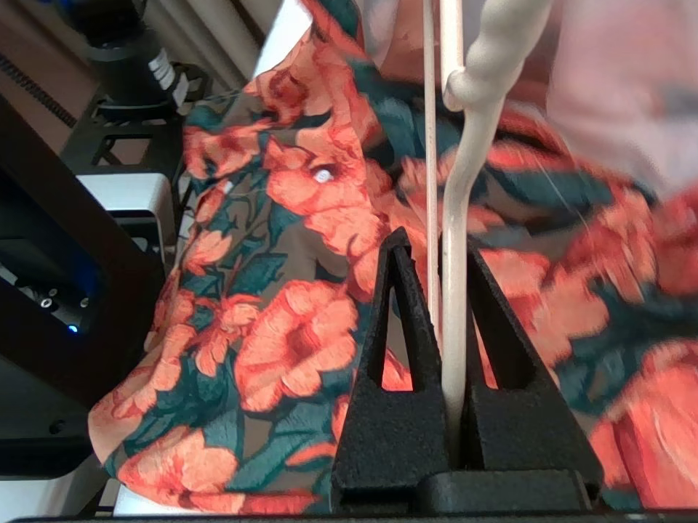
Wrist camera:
Estimate the camera's range to pixel (321,180). Answer: 15.3 inches
How far does pixel (211,118) lie from the point of view of this shot? Answer: 20.5 inches
I want to know how far pixel (247,187) is from the camera. Answer: 16.8 inches
How far apart are pixel (147,63) and pixel (321,180) in real space, point to point? Answer: 13.7 inches
How much distance separates the camera from pixel (147,63)? Answer: 23.3 inches
what depth is pixel (57,226) at Answer: 14.8 inches
How far off is pixel (211,118) from pixel (322,193)? Answer: 8.5 inches
Estimate depth: pixel (76,189). Answer: 15.5 inches
